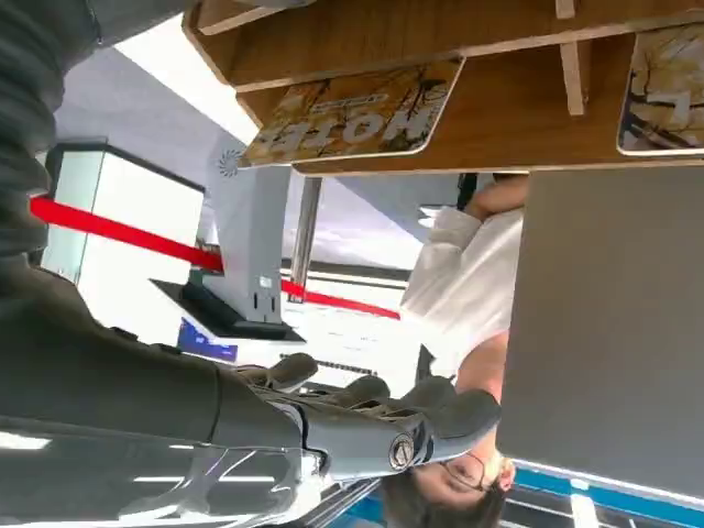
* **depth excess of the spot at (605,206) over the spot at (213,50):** 13.0 cm.
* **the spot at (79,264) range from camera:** 290.1 cm.
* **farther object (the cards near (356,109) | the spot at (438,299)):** The spot at (438,299).
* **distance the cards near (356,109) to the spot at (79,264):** 321.8 cm.
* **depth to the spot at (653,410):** 24.2 cm.
